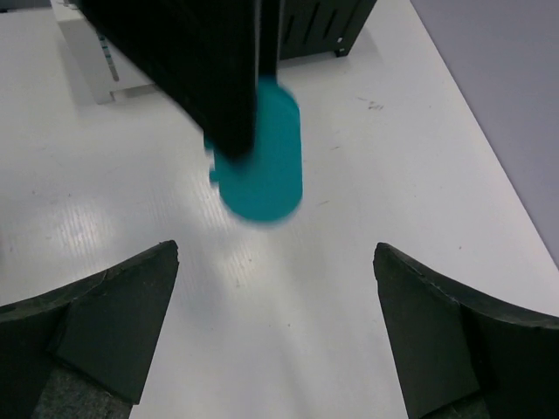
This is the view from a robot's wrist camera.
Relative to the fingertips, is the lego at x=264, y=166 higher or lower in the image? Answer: Higher.
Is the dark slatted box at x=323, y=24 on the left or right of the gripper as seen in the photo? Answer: Right.
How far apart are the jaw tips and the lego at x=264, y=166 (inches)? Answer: ~1.5 in.
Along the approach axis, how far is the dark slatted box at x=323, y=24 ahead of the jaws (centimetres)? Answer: ~40.0 cm.
